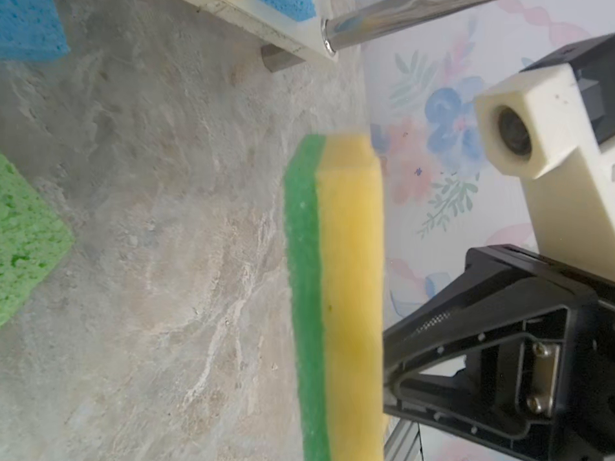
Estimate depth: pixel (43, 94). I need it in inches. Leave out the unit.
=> 8.9
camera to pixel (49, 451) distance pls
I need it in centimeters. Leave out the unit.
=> 20.2
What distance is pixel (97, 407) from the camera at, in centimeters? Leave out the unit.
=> 22.6
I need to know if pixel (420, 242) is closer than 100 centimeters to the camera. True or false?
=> true
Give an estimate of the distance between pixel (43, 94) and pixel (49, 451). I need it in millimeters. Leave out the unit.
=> 161
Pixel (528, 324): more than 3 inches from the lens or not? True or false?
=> true
